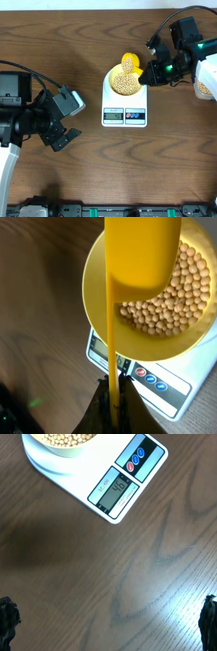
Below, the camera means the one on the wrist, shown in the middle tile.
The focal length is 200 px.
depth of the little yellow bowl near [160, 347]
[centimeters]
About 17.2 centimeters
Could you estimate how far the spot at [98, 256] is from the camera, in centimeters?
About 18.1 centimeters
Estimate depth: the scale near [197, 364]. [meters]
About 0.194 meters
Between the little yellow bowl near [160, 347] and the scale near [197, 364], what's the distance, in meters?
About 0.052 meters
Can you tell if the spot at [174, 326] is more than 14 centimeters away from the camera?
Yep
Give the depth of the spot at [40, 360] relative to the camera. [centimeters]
About 39.4 centimeters
